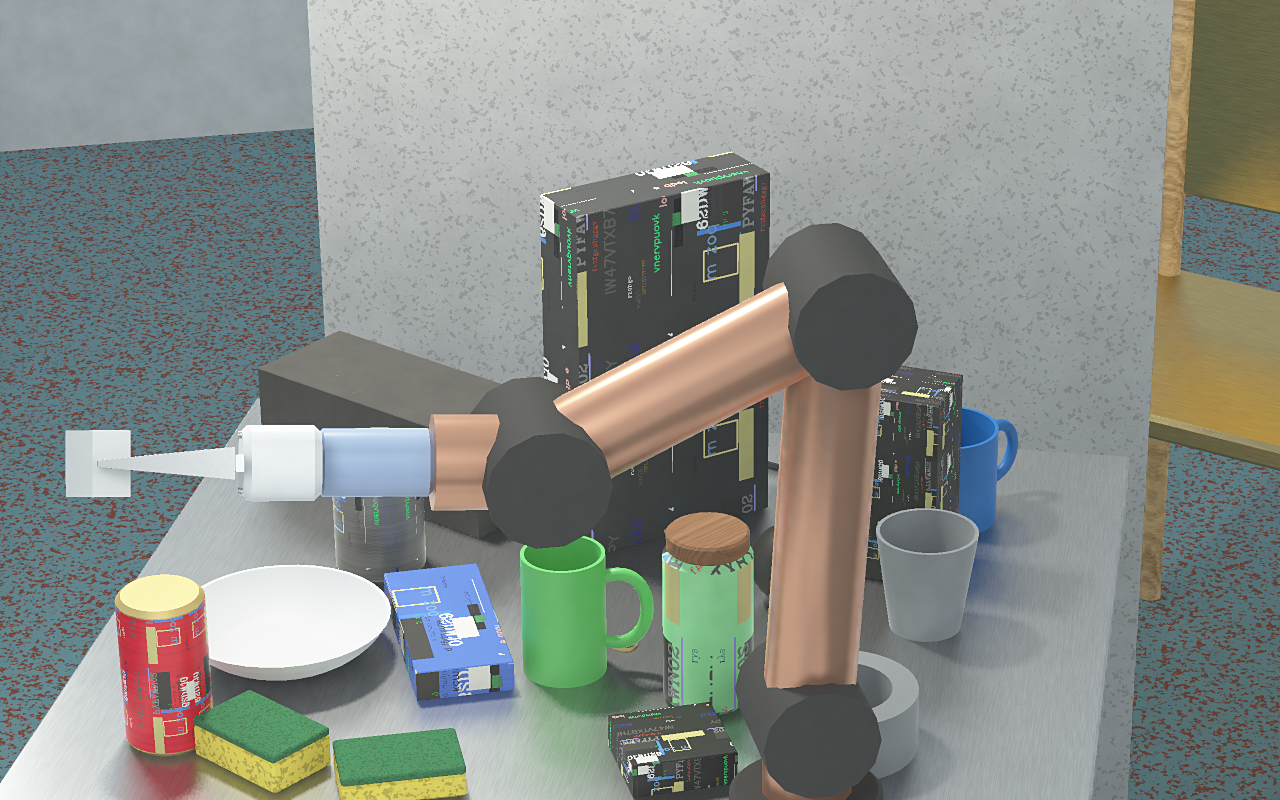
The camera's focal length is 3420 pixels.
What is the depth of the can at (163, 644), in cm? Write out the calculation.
True span ≈ 13.4 cm
Endpoints: (158, 575), (171, 755)
Apparent span = √((171 - 158)² + (755 - 575)²) = 180 px
Distance = focal length · true span / apparent span = 3420 · 13.4 / 180 = 254.6 cm
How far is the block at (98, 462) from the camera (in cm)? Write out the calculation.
True span ≈ 4.2 cm
Endpoints: (98, 430), (98, 496)
Apparent span = 496 - 430 = 66 px
Distance = focal length · true span / apparent span = 3420 · 4.2 / 66 = 217.6 cm
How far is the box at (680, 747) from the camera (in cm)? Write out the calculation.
True span ≈ 8.6 cm
Endpoints: (614, 757), (731, 741)
Apparent span = √((731 - 614)² + (757 - 741)²) = 118 px
Distance = focal length · true span / apparent span = 3420 · 8.6 / 118 = 249.3 cm
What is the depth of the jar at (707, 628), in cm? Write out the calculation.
True span ≈ 14.2 cm
Endpoints: (707, 512), (707, 701)
Apparent span = 701 - 512 = 189 px
Distance = focal length · true span / apparent span = 3420 · 14.2 / 189 = 257.0 cm
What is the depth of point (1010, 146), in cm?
318.0
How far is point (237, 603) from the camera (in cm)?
272.5
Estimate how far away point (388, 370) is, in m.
2.96
